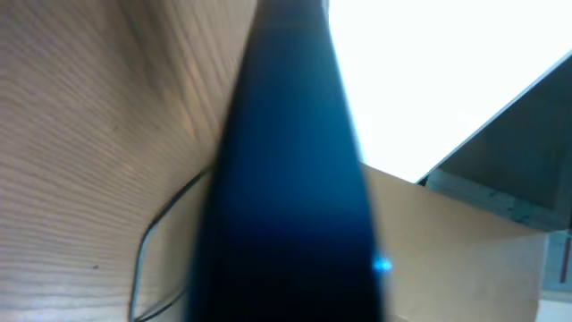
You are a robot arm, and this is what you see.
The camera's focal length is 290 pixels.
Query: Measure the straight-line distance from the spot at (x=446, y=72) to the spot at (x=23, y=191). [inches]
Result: Around 24.2 in
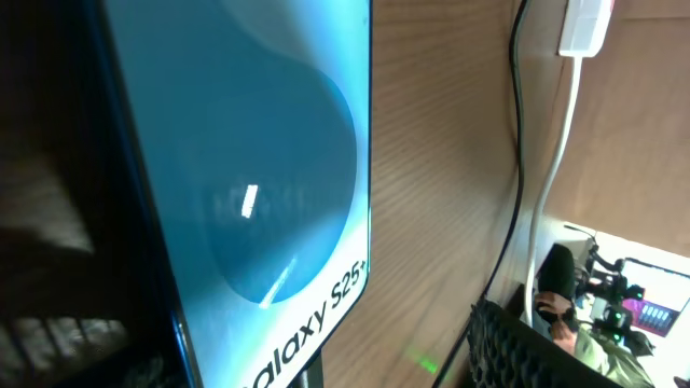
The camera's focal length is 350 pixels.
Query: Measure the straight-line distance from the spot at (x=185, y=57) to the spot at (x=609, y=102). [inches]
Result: Around 31.3 in
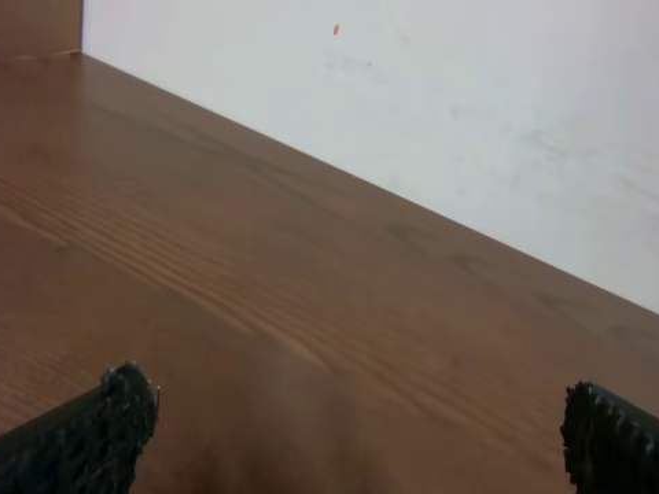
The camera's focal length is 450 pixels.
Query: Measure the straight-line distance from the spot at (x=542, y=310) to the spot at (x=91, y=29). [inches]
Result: Around 26.8 in
